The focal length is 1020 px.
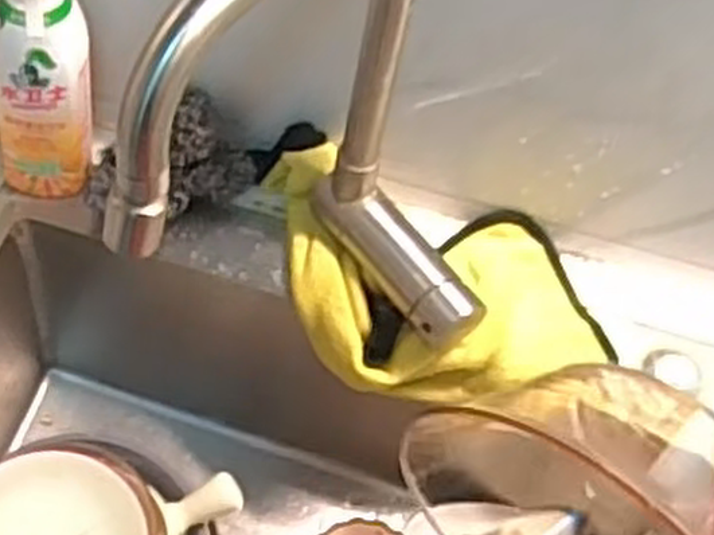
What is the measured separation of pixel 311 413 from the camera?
911 millimetres

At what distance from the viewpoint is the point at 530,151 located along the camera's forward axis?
2.462ft

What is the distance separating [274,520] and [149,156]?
0.504m

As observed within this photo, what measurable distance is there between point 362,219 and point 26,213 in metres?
0.252

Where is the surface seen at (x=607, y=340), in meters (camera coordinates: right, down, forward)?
(0.164, 0.053, 0.756)

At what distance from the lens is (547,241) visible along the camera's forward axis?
79.7 cm

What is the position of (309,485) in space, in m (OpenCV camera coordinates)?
(-0.042, 0.191, 0.897)

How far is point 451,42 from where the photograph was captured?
2.369 feet

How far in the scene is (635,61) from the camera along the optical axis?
692 mm

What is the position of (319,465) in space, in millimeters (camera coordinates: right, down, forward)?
(-34, 173, 894)

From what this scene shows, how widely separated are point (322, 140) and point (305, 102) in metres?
0.036

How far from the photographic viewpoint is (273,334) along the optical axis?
92.0 cm

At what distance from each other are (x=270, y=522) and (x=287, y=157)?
320mm

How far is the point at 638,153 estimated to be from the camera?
2.405ft

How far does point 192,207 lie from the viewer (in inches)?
30.37

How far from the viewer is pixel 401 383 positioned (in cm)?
73.7
